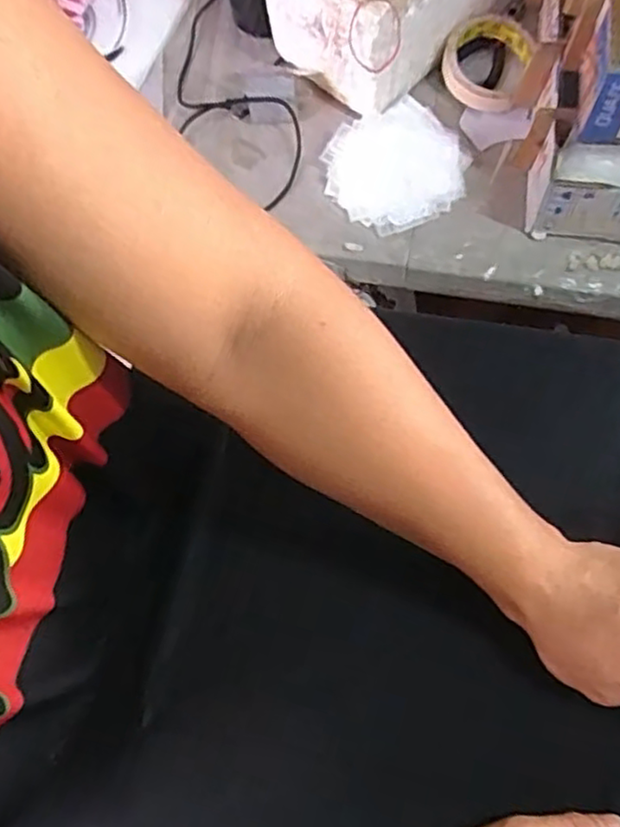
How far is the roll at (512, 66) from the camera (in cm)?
66.5
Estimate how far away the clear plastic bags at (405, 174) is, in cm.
65.2
